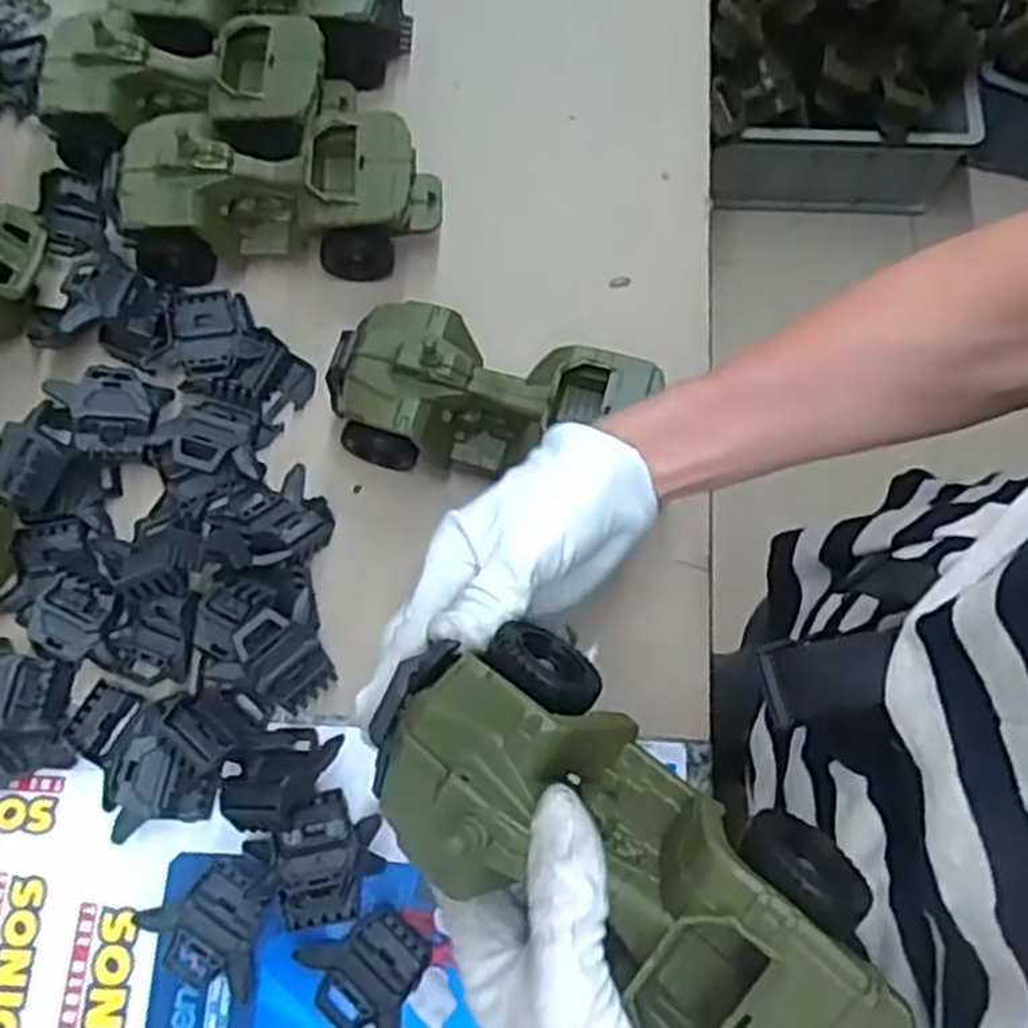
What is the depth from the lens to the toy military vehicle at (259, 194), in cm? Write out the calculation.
Opposite edges: (121, 221), (441, 182)
Physical size parallel to the image plane ≈ 19.8 cm
Size in the image = sqrt((441 - 121)^2 + (221 - 182)^2) = 322 px
Focal length ≈ 930 px
Depth = focal length * physical size / size in the image = 930 * 19.8 / 322 = 57.2 cm
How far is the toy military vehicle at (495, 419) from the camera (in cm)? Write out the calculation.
Opposite edges: (342, 333), (624, 407)
Physical size parallel to the image plane ≈ 16.6 cm
Size in the image = sqrt((624 - 342)^2 + (407 - 333)^2) = 292 px
Depth = focal length * physical size / size in the image = 930 * 16.6 / 292 = 52.9 cm
